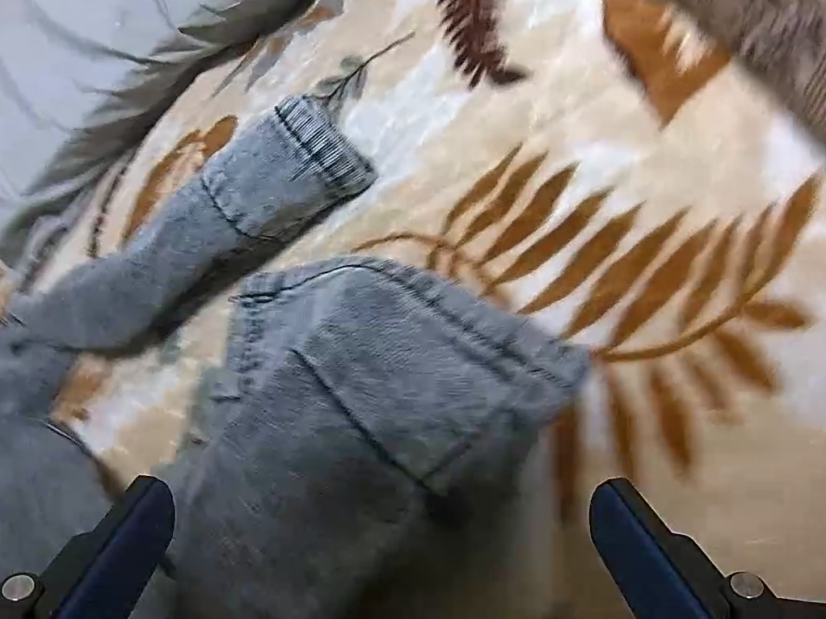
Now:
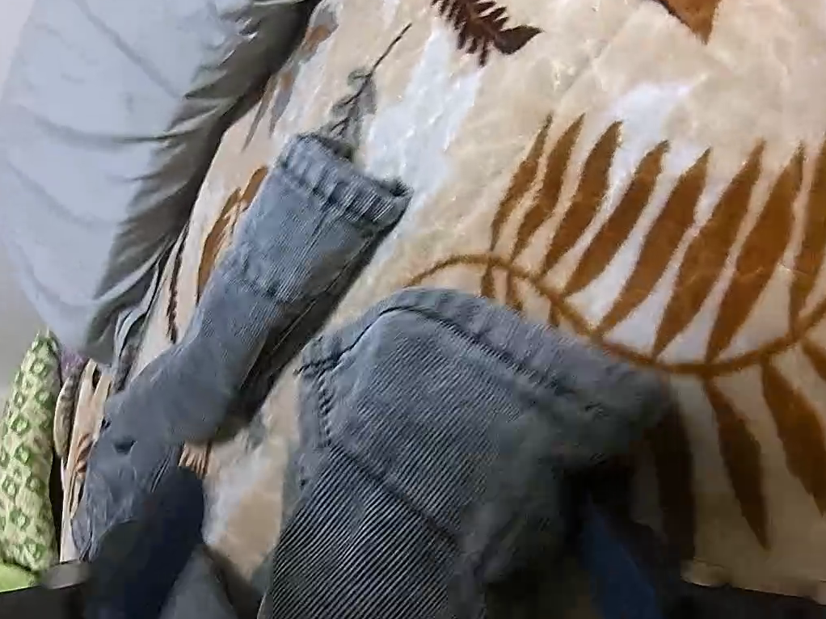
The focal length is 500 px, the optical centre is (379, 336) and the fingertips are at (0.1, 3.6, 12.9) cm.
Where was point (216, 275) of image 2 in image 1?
[178, 196]
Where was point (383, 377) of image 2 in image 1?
[349, 312]
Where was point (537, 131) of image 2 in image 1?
[505, 154]
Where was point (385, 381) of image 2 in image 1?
[351, 315]
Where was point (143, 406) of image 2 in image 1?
[56, 310]
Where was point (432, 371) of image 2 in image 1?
[391, 318]
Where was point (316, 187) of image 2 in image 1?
[306, 142]
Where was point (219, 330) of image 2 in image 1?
[171, 244]
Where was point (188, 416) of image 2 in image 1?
[109, 324]
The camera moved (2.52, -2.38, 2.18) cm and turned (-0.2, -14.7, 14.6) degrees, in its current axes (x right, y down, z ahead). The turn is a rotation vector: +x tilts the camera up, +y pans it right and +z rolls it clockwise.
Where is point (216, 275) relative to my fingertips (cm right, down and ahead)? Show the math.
In image 1: (178, 196)
Lens distortion: too large to triangulate
Estimated depth ≈ 23.2 cm
Right of the camera ≈ -7.9 cm
Down from the camera ≈ -2.9 cm
Offset = (right, down, depth) - fingertips = (-7.9, -2.9, 23.2) - (0.1, 3.6, 12.9) = (-8.0, -6.5, 10.3) cm
Between the fingers? no
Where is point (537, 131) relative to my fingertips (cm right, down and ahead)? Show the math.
In image 1: (505, 154)
Lens distortion: too large to triangulate
Estimated depth ≈ 16.0 cm
Right of the camera ≈ 5.6 cm
Down from the camera ≈ -7.3 cm
Offset = (right, down, depth) - fingertips = (5.6, -7.3, 16.0) - (0.1, 3.6, 12.9) = (5.5, -10.9, 3.1) cm
Between the fingers? no
